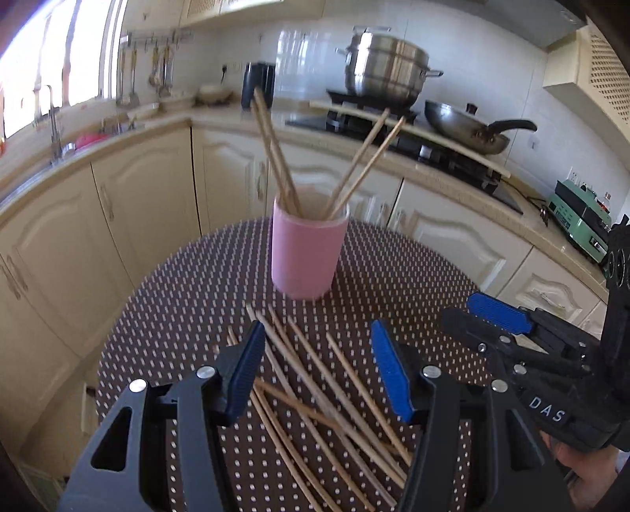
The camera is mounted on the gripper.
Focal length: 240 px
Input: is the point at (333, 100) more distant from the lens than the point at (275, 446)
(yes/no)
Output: Yes
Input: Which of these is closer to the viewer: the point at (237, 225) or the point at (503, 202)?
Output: The point at (237, 225)
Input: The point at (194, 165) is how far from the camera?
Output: 33.3 inches
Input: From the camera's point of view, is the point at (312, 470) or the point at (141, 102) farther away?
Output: The point at (141, 102)
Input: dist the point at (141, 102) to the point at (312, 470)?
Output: 60.7 inches
